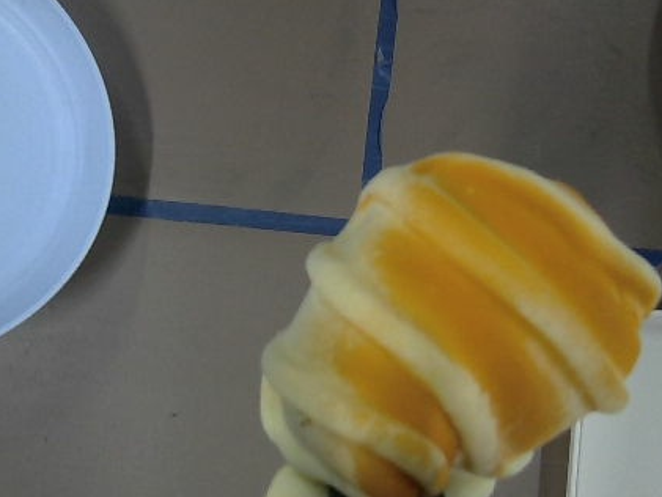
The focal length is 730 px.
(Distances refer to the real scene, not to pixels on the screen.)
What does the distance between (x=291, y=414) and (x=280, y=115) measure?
0.268 meters

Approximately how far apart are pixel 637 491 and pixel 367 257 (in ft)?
1.206

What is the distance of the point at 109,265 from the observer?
378mm

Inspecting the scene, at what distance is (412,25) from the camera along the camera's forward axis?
15.36 inches

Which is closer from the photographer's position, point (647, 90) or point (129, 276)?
point (129, 276)

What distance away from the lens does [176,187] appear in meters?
0.380

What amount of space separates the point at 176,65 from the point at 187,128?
0.032 m

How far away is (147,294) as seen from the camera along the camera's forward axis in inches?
15.04

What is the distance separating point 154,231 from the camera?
1.247 feet

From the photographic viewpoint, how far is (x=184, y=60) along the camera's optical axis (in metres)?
0.375

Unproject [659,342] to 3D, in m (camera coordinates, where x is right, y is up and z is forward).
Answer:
(0.190, -0.054, 0.424)

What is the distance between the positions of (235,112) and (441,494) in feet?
0.903

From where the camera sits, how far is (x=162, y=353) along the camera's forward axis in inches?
15.18

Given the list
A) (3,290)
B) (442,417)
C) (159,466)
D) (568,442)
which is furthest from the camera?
(568,442)

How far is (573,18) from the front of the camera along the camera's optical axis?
403 millimetres

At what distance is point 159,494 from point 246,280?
0.406 feet

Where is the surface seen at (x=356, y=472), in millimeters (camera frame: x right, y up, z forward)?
(4, -40, 130)

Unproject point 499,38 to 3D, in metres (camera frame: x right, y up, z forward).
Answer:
(0.091, 0.114, 0.398)

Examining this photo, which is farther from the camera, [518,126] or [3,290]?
[518,126]

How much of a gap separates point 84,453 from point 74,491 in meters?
0.021

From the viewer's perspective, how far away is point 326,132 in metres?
0.388

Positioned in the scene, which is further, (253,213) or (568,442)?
(568,442)

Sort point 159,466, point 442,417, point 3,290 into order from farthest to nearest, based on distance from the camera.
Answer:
1. point 159,466
2. point 3,290
3. point 442,417
